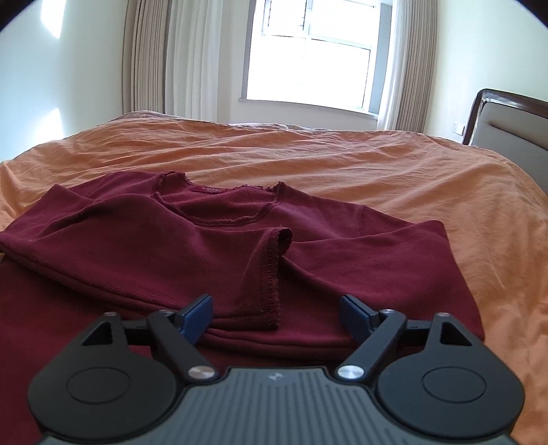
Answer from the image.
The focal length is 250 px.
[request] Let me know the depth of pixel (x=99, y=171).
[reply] 350 millimeters
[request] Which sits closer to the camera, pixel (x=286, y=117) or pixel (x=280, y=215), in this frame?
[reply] Pixel (x=280, y=215)
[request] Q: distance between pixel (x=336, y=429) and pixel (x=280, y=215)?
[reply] 231 millimeters
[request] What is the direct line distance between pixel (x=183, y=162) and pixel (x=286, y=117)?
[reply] 2271 millimeters
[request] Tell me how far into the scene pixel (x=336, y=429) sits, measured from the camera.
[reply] 38 millimeters
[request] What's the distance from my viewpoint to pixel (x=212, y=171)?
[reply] 345 millimeters
